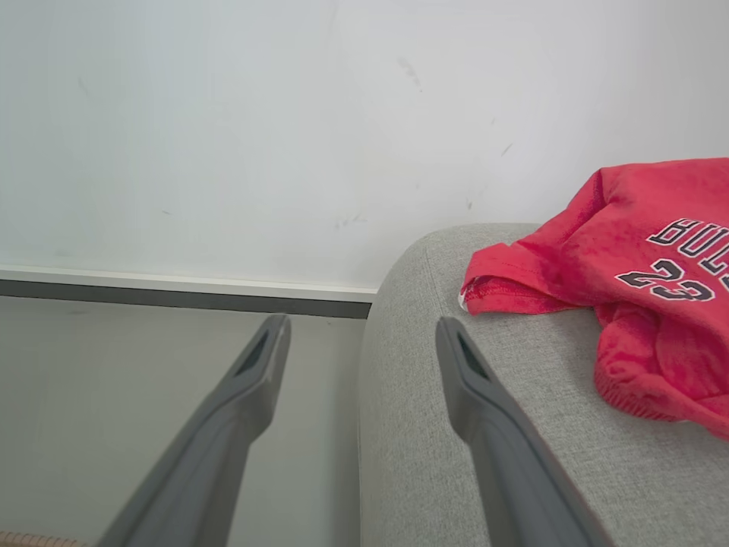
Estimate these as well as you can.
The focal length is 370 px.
camera to the point at [36, 141] distance pls
Give it in mm. Roughly is fine. -> 521 mm
From this vantage point, how far off is the red jersey near [702, 295], in mm? Roughly is fine. -> 173 mm
If I'm looking through this camera, how far away is the point at [13, 172], in mm? Roughly is fine. -> 542 mm
The point at [24, 441] is how far from the camera, in mm? Roughly is fine. -> 453 mm
The point at [36, 141] from the red jersey near [702, 295], distance, in mm? Roughly is fine. -> 740 mm
How long would a straight line from the point at [13, 172] to the point at [238, 263] be, in mm? Roughly is fine. -> 342 mm
